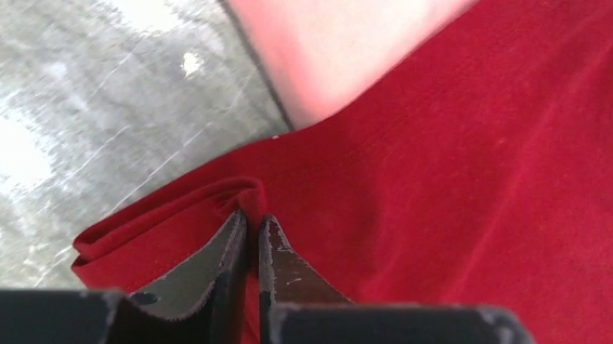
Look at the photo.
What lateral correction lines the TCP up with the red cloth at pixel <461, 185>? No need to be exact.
Right: 10 centimeters.
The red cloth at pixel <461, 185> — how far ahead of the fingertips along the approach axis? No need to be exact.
6 centimeters.
